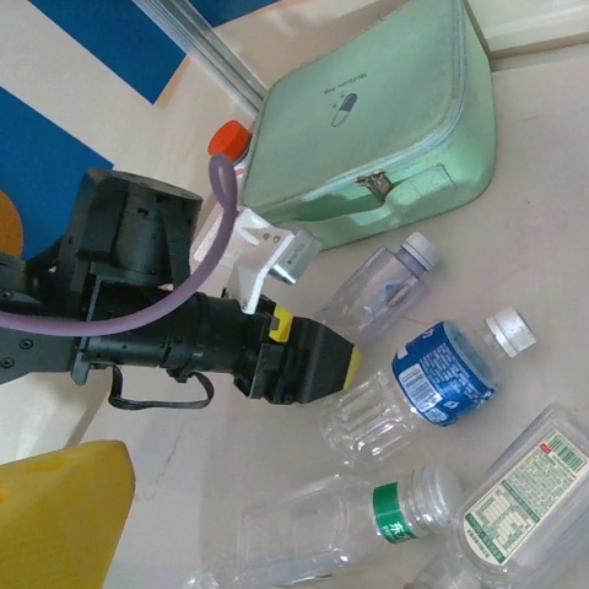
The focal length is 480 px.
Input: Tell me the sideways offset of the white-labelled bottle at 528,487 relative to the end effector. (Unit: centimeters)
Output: Maybe 8.4 cm to the right.
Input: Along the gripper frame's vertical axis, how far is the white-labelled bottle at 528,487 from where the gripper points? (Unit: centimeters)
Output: You'd move 13.1 cm down.
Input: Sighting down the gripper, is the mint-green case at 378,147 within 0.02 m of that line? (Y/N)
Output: Y.
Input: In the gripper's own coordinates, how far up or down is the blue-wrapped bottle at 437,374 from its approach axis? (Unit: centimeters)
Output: It's 11.4 cm down.
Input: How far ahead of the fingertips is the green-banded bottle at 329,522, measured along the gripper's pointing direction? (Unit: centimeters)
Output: It's 14.4 cm.
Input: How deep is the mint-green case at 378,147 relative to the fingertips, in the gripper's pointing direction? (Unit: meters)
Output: Close to 0.355 m.
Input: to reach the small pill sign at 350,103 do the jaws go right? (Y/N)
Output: N.
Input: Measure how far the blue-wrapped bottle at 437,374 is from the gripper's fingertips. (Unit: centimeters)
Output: The gap is 22.3 cm.
